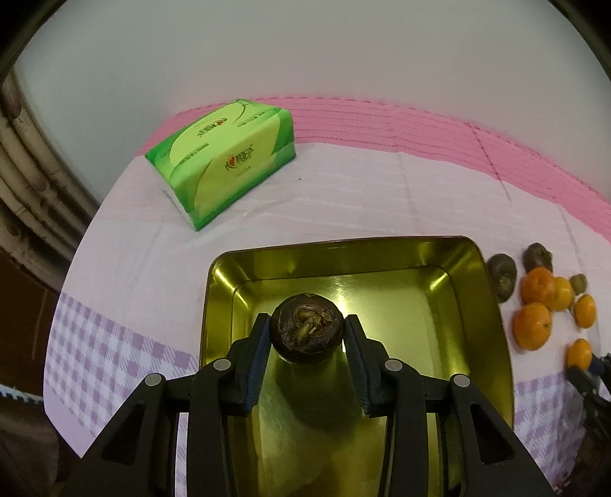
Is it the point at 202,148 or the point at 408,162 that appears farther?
the point at 408,162

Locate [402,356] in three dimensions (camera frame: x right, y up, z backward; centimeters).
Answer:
(6.7, -6.7, -14.4)

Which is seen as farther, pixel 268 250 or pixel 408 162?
pixel 408 162

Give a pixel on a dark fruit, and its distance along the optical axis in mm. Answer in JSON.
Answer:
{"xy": [306, 328], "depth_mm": 107}

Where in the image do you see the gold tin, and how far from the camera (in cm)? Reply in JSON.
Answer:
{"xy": [493, 317], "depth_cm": 10.9}

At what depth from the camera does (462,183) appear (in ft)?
0.72

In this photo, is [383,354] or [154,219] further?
[154,219]

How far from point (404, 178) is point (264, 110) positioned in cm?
15.9

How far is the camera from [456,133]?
27.0cm

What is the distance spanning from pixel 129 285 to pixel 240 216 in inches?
5.29

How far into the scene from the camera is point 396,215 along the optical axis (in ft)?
0.66

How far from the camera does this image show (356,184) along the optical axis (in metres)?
0.22

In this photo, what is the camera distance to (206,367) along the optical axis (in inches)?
2.87

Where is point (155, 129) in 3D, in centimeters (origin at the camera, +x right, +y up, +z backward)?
(-35.4, 30.7, -40.4)

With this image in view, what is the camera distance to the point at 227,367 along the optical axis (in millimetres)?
75

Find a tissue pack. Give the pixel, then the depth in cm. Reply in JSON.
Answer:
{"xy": [225, 164], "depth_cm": 18.2}

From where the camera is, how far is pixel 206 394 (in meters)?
0.06

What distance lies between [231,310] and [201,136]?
0.16 metres

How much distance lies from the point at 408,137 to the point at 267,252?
257mm

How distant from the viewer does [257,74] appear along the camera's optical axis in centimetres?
29.9
